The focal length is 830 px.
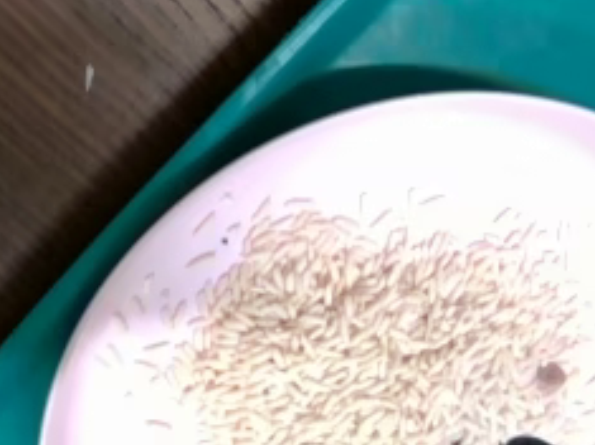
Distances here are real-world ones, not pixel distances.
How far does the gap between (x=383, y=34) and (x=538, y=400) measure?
0.343ft

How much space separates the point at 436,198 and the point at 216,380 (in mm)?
68

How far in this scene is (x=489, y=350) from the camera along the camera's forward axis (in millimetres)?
225

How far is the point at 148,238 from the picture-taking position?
7.03 inches

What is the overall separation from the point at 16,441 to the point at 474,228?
0.126 metres

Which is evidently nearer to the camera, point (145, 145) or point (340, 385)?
point (145, 145)

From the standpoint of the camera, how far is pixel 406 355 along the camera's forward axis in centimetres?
21.9

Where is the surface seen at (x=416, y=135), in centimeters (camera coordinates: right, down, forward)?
(2.6, -2.0, 19.7)

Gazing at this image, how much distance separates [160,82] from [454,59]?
7.0 cm

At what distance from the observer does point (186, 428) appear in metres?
0.206

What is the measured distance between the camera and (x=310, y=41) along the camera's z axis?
184mm

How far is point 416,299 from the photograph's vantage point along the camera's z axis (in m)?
0.214

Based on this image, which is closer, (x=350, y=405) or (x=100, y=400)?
(x=100, y=400)

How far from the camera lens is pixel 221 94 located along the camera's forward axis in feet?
0.639

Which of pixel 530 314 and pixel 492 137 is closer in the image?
pixel 492 137

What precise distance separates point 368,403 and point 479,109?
7.8 cm

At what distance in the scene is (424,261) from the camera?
211 mm

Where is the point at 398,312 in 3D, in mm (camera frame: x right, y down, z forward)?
(23, 22, 214)

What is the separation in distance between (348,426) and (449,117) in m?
0.082

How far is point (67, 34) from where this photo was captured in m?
0.179

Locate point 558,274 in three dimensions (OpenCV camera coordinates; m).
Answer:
(0.062, 0.012, 0.223)
